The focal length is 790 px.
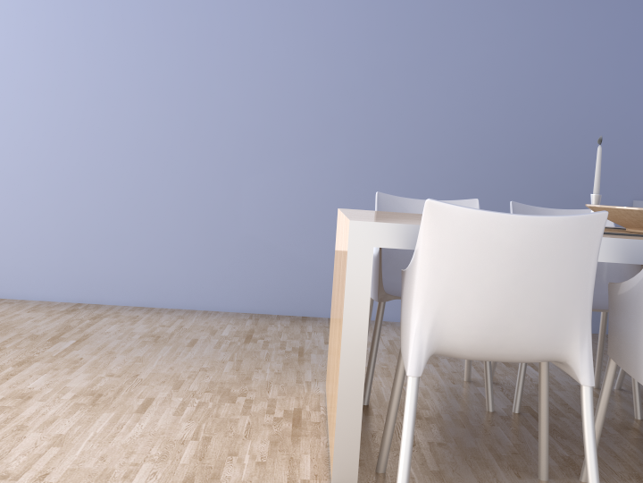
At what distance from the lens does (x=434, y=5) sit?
15.5 ft

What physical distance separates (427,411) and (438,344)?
109cm

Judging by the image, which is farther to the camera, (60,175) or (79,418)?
(60,175)

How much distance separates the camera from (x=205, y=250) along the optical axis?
481 cm

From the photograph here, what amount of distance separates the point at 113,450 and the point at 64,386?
73cm

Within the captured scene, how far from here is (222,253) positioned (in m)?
4.81

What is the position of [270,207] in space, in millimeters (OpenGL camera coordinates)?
(-308, 208, -4791)

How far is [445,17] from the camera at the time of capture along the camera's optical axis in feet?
15.5

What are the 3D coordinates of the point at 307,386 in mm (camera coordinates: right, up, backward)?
(-54, -576, -3192)

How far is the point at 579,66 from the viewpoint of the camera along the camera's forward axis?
4.75m

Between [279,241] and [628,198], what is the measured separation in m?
2.17

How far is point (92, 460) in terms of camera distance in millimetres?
2268

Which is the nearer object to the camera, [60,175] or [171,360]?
[171,360]

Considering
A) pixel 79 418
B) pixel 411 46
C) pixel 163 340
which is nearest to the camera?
pixel 79 418

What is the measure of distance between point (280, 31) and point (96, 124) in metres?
1.23

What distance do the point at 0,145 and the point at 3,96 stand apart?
0.29 metres

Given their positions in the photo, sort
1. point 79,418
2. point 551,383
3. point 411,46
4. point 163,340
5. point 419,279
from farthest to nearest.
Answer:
point 411,46 > point 163,340 > point 551,383 > point 79,418 > point 419,279

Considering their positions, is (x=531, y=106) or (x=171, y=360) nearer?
(x=171, y=360)

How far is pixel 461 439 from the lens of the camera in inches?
104

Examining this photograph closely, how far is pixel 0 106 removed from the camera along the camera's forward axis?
473 cm

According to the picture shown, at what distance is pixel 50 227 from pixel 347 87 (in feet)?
6.42

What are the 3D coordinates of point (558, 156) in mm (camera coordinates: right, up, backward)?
(1458, 518, -4787)

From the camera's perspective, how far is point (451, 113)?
476 centimetres
